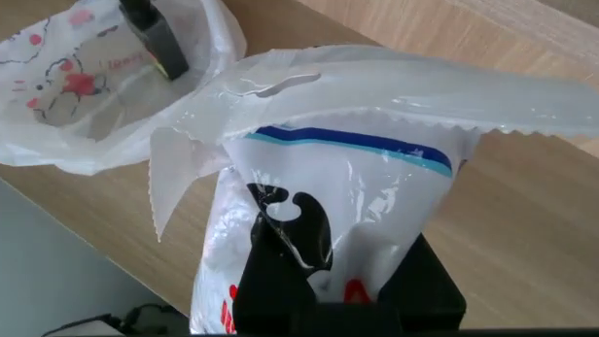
Comparing the spot at <9, 131> and the spot at <527, 303>, the more distant object is the spot at <527, 303>.
The range from the camera to the spot at <439, 22> is 40.1cm.
The distance from the camera to the spot at <281, 31> is 50.2cm.
When the spot at <66, 33> and the spot at <110, 128> are compared by distance to the camera, the closer is the spot at <66, 33>.
